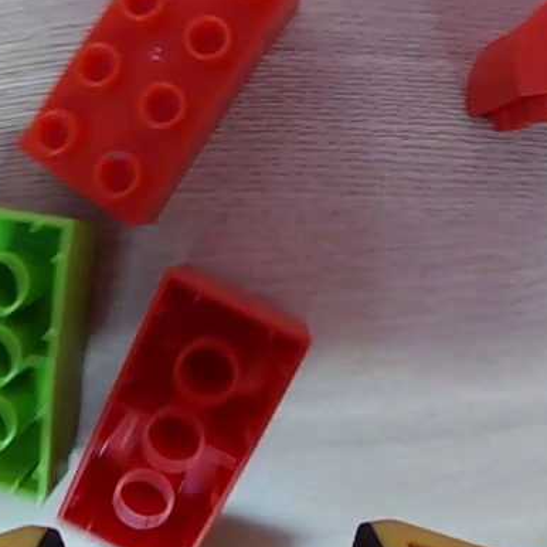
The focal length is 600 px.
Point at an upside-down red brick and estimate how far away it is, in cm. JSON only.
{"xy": [189, 417], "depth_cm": 12.0}
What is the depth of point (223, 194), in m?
0.135
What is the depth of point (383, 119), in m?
0.129
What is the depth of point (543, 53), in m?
0.094
